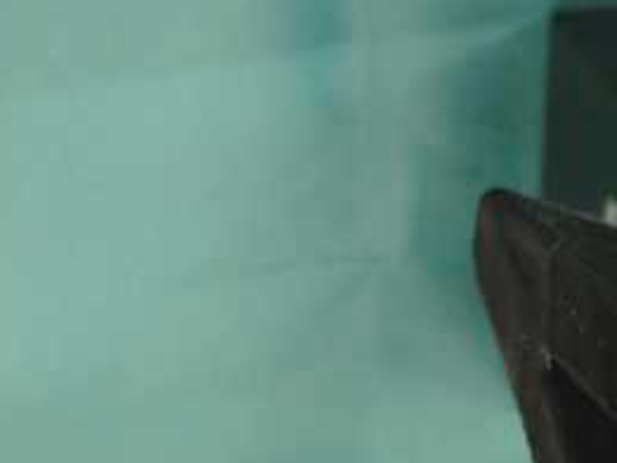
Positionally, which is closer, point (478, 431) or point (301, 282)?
point (301, 282)

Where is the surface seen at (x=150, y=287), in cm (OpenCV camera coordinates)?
(-4.6, 1.6, 44.0)

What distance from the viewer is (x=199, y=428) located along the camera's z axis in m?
0.471

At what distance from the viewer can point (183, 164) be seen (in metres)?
0.422

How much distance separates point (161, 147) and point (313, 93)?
45mm

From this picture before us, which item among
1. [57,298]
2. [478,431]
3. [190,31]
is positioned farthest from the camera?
[478,431]

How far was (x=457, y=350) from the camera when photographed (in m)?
0.475

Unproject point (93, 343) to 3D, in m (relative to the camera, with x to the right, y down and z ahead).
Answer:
(-0.064, 0.034, 0.447)

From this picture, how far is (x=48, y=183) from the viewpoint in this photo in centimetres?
41.6

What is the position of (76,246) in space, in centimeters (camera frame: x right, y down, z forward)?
(-6.6, 0.5, 42.9)

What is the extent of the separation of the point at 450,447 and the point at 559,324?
35.4 centimetres

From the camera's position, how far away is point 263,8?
15.87 inches

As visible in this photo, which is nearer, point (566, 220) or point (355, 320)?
point (566, 220)

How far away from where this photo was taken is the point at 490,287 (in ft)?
0.562

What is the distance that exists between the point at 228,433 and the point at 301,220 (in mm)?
78

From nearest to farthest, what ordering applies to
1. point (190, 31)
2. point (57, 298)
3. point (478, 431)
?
point (190, 31)
point (57, 298)
point (478, 431)

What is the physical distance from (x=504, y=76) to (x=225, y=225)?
3.53 inches

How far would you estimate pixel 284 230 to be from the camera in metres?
0.440

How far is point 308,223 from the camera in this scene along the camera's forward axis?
0.441 meters

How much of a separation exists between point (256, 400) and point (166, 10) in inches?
5.28

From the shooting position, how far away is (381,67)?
1.377 feet

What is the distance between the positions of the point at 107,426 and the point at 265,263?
0.073m
